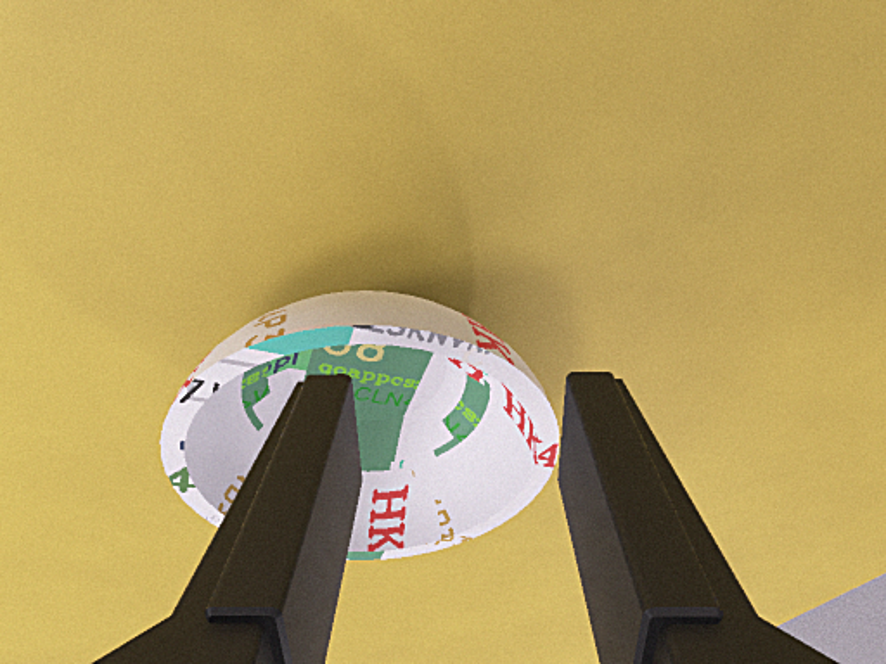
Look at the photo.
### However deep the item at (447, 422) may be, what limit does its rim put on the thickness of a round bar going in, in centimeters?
8.1

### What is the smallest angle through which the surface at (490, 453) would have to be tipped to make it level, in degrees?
61

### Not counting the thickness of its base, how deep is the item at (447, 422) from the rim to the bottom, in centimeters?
3.2

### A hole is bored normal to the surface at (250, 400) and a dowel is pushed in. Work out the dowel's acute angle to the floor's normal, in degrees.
50

